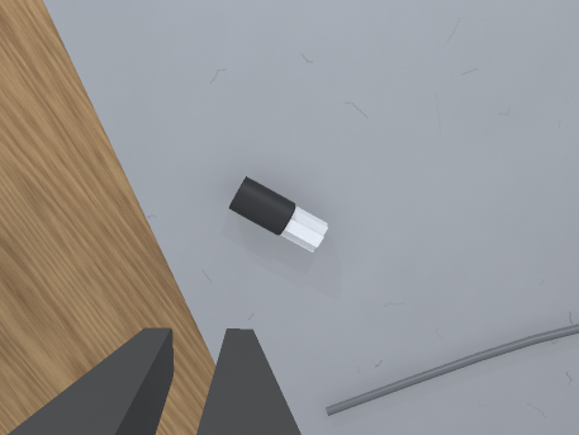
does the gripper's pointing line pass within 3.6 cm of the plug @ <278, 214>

Yes

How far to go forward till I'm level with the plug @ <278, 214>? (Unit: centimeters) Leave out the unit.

9.5

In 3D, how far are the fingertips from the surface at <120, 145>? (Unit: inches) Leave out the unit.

4.8

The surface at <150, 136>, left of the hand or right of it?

left

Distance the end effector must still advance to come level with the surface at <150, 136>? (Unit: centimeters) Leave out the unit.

10.8

